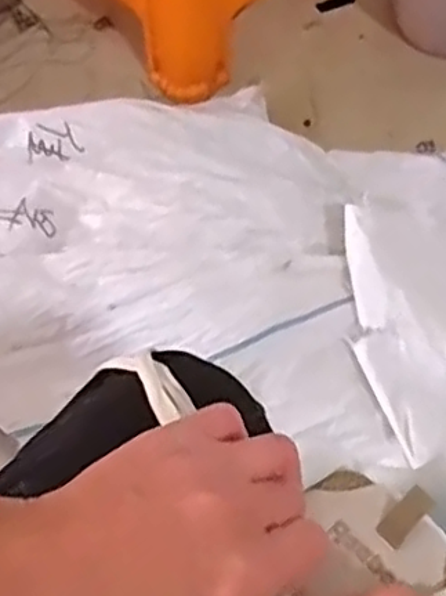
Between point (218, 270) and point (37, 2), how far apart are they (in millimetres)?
515

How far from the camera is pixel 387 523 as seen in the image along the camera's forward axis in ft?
1.03

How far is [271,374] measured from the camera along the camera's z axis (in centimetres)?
70.7

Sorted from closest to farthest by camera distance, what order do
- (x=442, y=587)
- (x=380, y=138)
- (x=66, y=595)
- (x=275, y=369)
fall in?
(x=66, y=595) → (x=442, y=587) → (x=275, y=369) → (x=380, y=138)

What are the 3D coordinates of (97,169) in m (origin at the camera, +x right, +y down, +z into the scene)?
(-0.120, -0.124, 0.768)

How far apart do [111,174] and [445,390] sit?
0.37m

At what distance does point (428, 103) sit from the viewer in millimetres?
963

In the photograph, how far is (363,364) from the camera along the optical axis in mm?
730

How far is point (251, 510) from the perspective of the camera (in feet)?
0.87

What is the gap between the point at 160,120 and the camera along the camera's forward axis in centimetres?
76.7

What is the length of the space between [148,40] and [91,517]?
29.90 inches

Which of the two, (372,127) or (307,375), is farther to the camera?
(372,127)

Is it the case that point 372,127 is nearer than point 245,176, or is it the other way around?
point 245,176

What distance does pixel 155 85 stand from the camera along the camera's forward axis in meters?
0.97

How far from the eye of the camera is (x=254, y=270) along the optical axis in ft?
2.42

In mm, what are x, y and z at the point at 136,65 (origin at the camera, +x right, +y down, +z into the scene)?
(-110, -294, 997)

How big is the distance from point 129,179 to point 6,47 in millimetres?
339

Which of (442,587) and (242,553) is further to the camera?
(442,587)

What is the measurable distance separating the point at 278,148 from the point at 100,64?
1.022ft

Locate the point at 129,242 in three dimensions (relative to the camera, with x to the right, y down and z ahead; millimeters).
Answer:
(-85, -51, 735)

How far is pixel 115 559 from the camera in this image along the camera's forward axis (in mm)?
247

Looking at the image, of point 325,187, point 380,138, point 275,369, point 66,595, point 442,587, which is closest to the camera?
point 66,595

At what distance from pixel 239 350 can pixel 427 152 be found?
1.160ft
